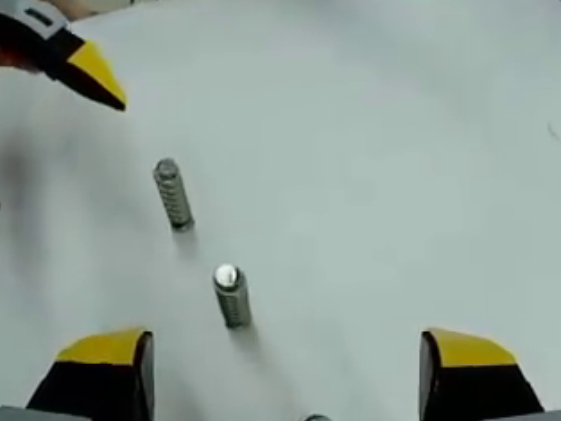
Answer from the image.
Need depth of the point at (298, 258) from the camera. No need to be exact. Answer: 10 in.
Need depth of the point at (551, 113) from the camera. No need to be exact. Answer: 14 in.
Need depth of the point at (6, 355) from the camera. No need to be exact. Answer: 7 in.
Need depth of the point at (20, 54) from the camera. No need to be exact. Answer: 8 in.
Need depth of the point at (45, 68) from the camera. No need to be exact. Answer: 8 in.
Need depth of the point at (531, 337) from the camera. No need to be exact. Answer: 8 in.
